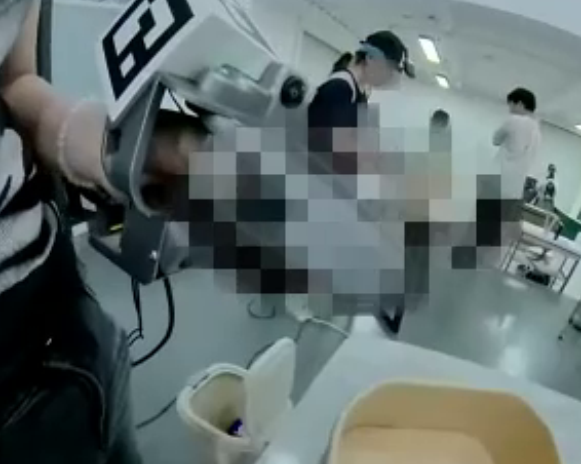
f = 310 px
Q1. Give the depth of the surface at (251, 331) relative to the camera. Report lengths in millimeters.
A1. 1603 mm

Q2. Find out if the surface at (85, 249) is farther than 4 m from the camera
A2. no

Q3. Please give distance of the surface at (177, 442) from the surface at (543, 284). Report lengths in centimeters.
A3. 343.3 cm

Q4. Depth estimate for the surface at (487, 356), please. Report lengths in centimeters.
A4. 146.9 cm

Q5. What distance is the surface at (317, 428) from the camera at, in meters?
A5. 0.333 m

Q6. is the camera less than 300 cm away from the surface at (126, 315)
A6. yes

